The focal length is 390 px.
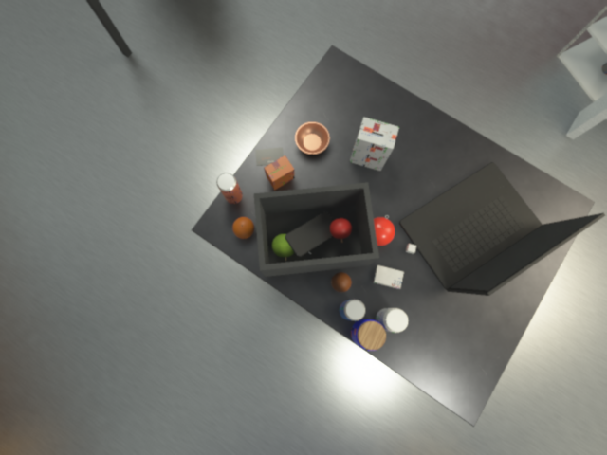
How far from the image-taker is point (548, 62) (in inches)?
82.02

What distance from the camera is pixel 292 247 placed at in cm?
107.2

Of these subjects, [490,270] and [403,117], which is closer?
[490,270]

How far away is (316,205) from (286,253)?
167 millimetres

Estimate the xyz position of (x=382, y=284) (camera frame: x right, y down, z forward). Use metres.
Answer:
(0.229, 0.166, 1.129)

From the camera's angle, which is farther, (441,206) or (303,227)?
(441,206)

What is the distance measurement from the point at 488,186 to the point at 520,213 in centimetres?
12.1

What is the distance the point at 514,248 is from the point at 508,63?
1446mm

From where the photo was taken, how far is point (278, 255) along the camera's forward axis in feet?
3.617

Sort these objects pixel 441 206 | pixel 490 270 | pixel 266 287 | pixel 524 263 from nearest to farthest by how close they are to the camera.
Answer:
pixel 524 263
pixel 490 270
pixel 441 206
pixel 266 287

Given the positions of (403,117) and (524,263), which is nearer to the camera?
(524,263)

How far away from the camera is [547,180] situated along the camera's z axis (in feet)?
3.959

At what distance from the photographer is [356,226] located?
1166 millimetres

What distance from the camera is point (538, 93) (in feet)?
6.703

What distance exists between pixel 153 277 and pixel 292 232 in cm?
101.5

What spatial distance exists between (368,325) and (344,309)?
74mm

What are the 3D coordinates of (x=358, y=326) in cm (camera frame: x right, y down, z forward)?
(14.1, 25.7, 101.1)

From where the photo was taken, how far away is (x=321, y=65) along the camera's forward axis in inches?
50.51

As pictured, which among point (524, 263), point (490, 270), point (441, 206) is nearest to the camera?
point (524, 263)

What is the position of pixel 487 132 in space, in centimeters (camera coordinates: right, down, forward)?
(94.2, -48.6, 199.3)

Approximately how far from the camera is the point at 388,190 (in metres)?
1.194

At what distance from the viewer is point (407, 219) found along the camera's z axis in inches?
45.79

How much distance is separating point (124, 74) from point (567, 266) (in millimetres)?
2406
